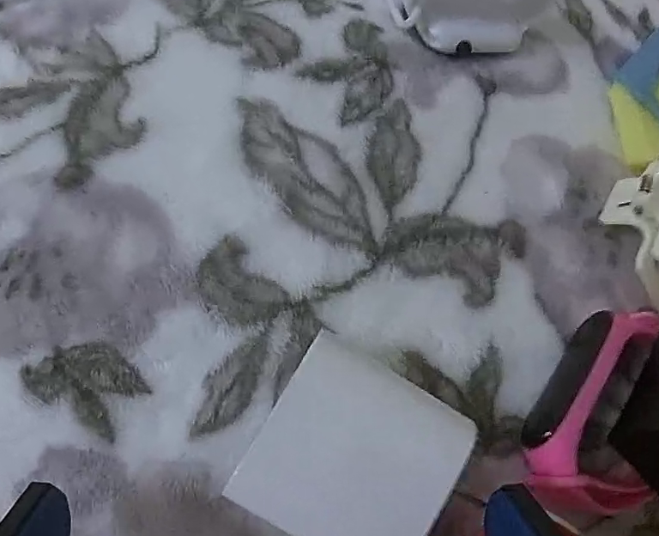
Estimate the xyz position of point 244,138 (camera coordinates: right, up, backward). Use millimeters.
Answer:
(-25, 39, -153)

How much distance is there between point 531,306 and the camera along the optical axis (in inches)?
5.73

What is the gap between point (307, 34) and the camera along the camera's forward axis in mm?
169

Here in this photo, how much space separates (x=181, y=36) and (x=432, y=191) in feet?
0.322

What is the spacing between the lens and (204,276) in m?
0.138

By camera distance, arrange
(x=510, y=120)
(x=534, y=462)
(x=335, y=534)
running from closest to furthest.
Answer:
(x=335, y=534) < (x=534, y=462) < (x=510, y=120)

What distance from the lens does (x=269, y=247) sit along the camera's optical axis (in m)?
0.142

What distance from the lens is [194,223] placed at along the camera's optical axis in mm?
142

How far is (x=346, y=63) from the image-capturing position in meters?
0.166

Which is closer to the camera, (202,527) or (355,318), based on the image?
(202,527)

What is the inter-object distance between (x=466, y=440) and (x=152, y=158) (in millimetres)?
115

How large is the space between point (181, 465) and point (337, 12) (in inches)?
6.12

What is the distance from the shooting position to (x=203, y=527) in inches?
4.58

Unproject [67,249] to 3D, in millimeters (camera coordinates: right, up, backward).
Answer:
(-73, 7, -136)

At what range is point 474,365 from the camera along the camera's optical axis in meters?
0.138

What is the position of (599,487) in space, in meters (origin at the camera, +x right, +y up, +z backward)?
(0.072, -0.054, -0.116)

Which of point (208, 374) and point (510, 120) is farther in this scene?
point (510, 120)

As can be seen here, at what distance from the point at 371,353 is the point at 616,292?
8.4cm

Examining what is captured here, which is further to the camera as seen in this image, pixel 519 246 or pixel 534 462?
pixel 519 246

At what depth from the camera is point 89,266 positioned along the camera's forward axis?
0.135m

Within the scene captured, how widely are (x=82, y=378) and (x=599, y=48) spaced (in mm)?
225

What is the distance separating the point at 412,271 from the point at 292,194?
0.040 metres

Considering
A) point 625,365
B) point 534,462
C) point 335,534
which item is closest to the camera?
point 335,534
